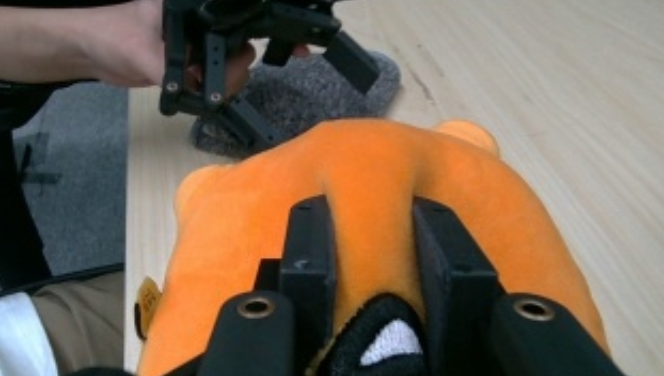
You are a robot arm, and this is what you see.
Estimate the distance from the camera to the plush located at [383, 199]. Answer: 101 millimetres
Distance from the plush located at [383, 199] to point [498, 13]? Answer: 487 millimetres
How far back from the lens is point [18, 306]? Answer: 366 millimetres
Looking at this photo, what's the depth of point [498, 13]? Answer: 514 millimetres
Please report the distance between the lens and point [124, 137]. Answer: 1401 millimetres
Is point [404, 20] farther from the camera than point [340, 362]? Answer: yes
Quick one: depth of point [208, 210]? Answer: 131 millimetres
